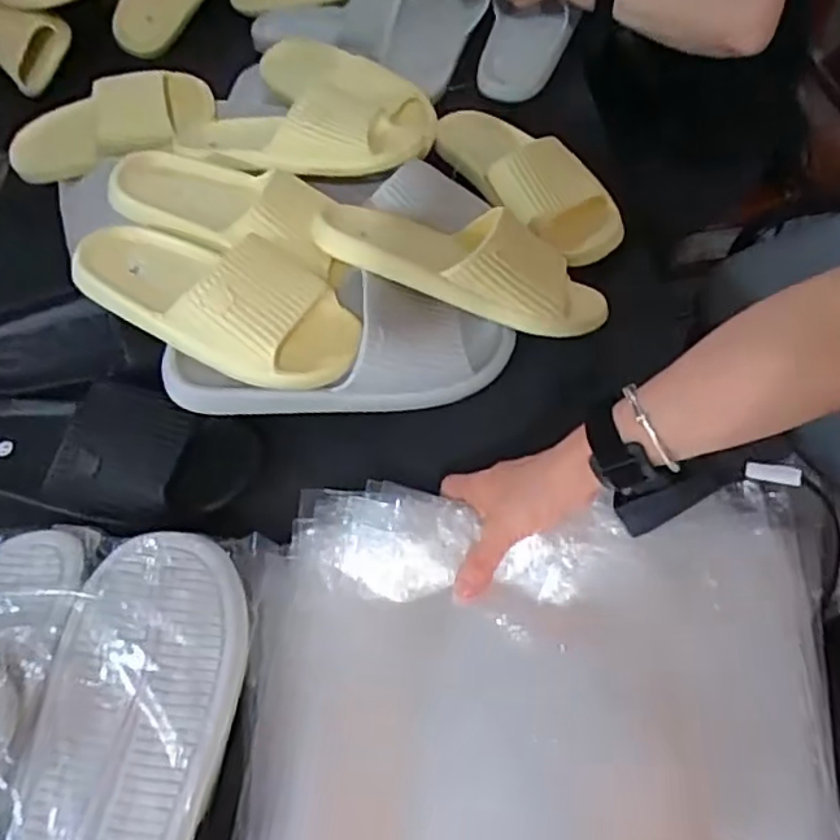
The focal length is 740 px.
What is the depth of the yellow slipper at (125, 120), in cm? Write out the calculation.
Opposite edges: (8, 157), (210, 88)
Physical span parallel to the image plane ~ 24.0 cm
Span in the image = sqrt((210 - 8)**2 + (157 - 88)**2) = 213 px
Depth = focal length * physical span / span in the image = 740 * 24.0 / 213 = 83.4 cm
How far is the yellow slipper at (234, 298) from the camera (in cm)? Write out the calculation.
Opposite edges: (99, 229), (352, 369)
Physical span parallel to the image plane ~ 24.0 cm
Span in the image = sqrt((352 - 99)**2 + (369 - 229)**2) = 289 px
Depth = focal length * physical span / span in the image = 740 * 24.0 / 289 = 61.5 cm
